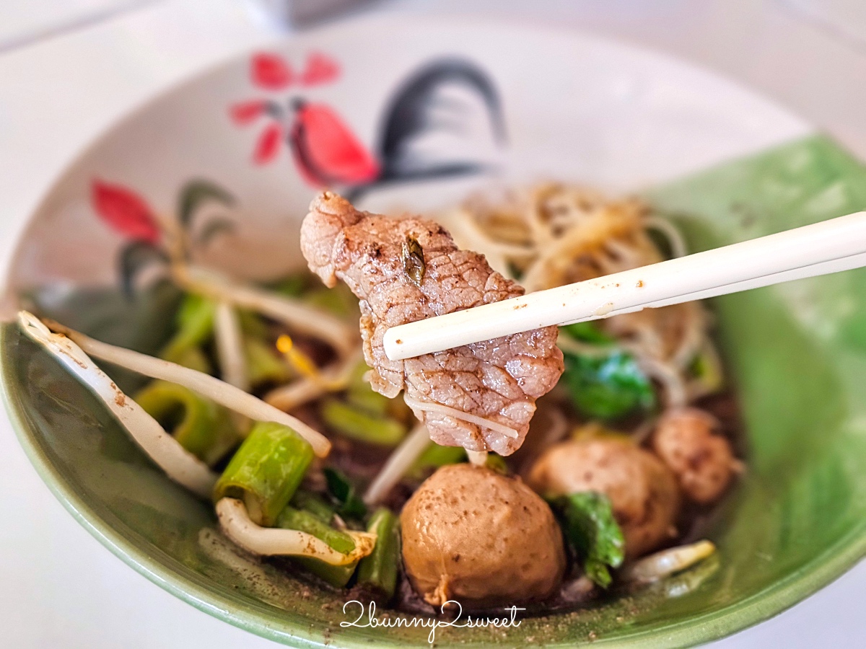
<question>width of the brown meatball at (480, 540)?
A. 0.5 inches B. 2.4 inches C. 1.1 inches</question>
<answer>C. 1.1 inches</answer>
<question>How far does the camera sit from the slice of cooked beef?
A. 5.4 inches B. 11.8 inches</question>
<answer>A. 5.4 inches</answer>
